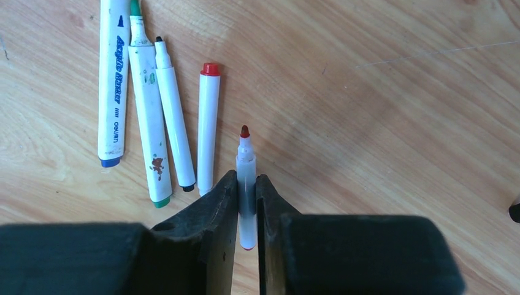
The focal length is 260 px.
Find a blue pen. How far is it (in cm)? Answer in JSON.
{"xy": [114, 80], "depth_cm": 12.9}
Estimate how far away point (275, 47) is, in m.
0.128
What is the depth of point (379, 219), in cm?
3.4
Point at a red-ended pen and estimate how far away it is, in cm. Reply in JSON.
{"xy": [207, 129], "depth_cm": 13.9}
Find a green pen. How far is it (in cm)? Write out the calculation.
Location: (147, 116)
Edges: (136, 105), (161, 101)
Span in pixels = sqrt((161 - 136)^2 + (105 - 101)^2) = 25 px
Physical span ≈ 1.3 cm
Depth = focal length * physical span / span in pixels = 260 * 1.3 / 25 = 13.5 cm
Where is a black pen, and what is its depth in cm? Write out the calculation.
Location: (175, 116)
Edges: (158, 37), (188, 191)
Span in pixels = sqrt((188 - 158)^2 + (191 - 37)^2) = 157 px
Physical span ≈ 8.4 cm
Depth = focal length * physical span / span in pixels = 260 * 8.4 / 157 = 13.9 cm
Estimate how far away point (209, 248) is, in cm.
6.6
